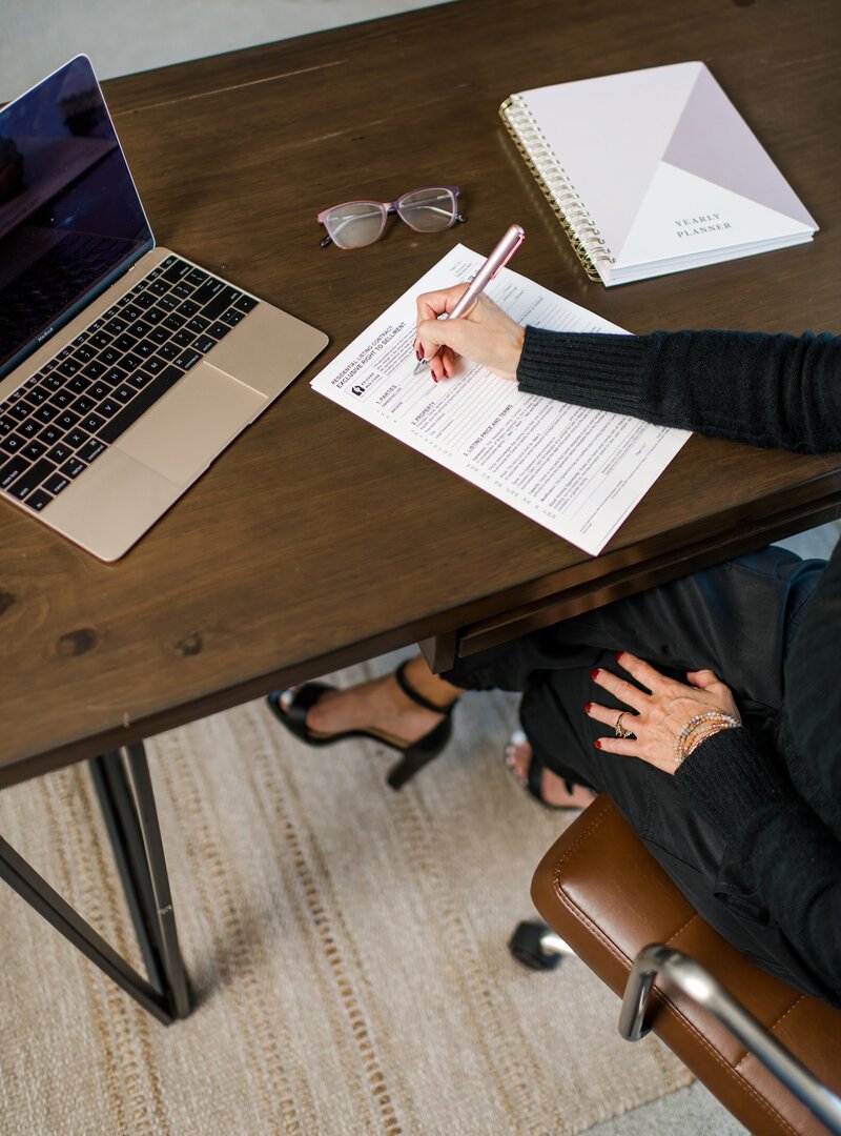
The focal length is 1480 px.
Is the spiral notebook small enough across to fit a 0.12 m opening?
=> no
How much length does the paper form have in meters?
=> 0.26 m
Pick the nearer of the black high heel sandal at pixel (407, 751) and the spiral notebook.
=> the spiral notebook
